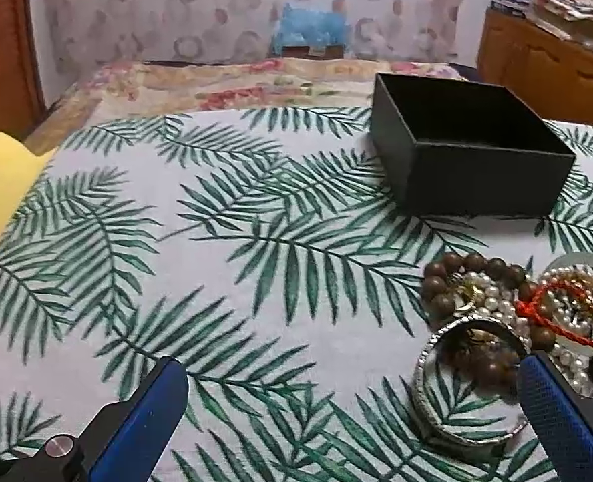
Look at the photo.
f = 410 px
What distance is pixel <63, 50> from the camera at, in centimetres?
approximately 179.6 centimetres
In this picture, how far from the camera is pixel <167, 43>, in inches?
approximately 74.1 inches
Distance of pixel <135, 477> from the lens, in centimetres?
approximately 7.8 centimetres
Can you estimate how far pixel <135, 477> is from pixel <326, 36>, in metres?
approximately 2.100 metres
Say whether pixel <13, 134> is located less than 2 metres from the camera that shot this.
yes
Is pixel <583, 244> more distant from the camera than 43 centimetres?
no
